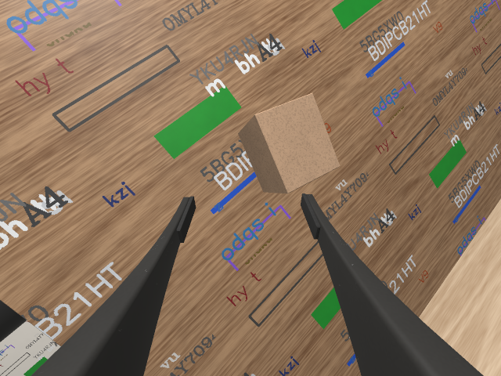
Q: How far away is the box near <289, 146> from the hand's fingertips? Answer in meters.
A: The distance separating the box near <289, 146> from the fingertips is 0.13 meters.
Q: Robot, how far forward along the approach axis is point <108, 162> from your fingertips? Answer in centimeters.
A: The along-axis distance from the fingertips to point <108, 162> works out to 14 centimeters.
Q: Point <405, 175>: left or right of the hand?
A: Point <405, 175> is positioned to the gripper's right.
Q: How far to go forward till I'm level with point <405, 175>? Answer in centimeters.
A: For the fingertips to be even with point <405, 175>, the arm must advance 25 centimeters.
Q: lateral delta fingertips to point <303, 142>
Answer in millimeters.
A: Compared with the fingertips, point <303, 142> sits off to the side by 69 millimeters to the right.
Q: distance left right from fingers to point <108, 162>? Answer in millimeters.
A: The lateral move that lines the hand up with point <108, 162> is 180 millimeters to the left.
